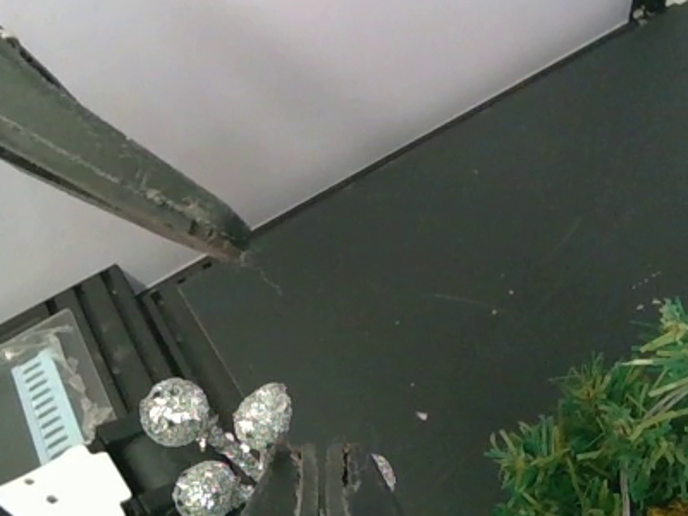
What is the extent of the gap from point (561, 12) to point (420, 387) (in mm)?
513

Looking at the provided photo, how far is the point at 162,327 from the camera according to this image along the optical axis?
629 mm

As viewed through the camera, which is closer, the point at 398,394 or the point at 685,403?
the point at 685,403

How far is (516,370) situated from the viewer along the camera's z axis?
0.541 meters

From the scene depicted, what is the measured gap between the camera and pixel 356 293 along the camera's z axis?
24.13 inches

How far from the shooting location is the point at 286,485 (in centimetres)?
7.8

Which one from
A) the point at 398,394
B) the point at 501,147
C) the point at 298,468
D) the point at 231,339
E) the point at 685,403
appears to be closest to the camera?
the point at 298,468

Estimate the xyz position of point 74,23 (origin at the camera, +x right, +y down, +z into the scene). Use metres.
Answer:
(-0.209, -0.183, 0.507)

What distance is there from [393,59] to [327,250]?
22.0 cm

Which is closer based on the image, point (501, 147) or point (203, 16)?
point (203, 16)

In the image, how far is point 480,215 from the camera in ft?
2.137

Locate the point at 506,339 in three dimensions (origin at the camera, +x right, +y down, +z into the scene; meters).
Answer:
(0.132, 0.067, 0.561)

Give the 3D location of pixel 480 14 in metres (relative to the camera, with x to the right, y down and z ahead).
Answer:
(0.148, -0.264, 0.736)

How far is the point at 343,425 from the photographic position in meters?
0.532

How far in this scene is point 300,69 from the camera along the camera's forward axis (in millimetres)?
651

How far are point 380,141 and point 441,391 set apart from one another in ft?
1.106

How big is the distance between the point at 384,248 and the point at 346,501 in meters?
0.569

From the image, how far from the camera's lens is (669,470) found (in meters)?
0.227

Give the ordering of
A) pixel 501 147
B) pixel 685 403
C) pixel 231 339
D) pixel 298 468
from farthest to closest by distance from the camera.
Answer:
pixel 501 147 > pixel 231 339 > pixel 685 403 > pixel 298 468

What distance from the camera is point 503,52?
2.602ft

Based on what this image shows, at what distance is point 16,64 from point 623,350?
536 mm

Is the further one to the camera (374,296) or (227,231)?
(374,296)

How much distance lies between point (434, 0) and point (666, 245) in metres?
0.326
